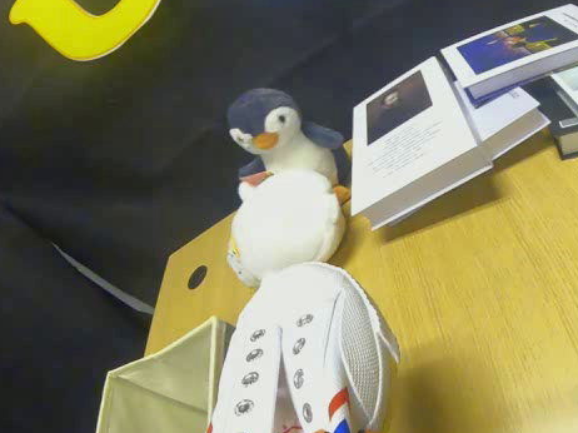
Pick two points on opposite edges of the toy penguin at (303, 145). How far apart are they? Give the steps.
True size ≈ 14.4 cm
Edge pixels: (239, 145), (342, 145)
Apparent size = 342 - 239 = 103 px
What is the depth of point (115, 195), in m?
0.836
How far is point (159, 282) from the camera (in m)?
1.068
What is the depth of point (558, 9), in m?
0.429
